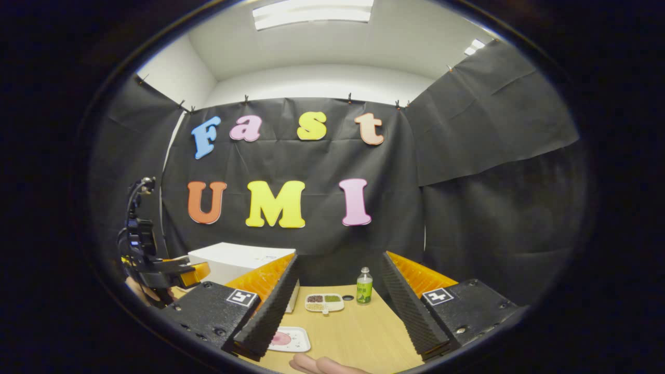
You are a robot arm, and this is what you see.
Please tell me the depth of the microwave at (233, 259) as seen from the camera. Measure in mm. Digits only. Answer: 504
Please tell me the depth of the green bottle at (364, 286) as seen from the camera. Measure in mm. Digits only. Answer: 540
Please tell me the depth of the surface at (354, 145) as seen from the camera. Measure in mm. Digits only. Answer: 1017
